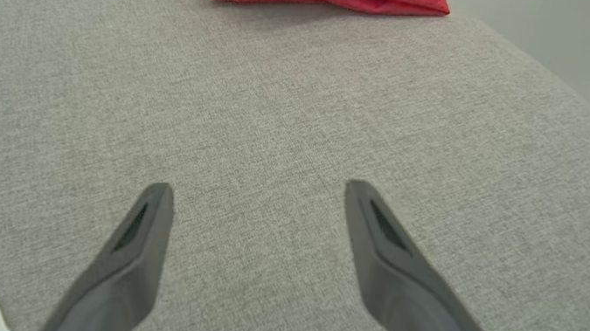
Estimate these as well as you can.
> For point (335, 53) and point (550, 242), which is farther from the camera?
Point (335, 53), it's more distant.
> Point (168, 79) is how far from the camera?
About 8.7 inches from the camera.
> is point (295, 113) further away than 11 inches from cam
no
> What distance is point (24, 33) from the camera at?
9.5 inches.
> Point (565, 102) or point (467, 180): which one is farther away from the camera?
Probably point (565, 102).
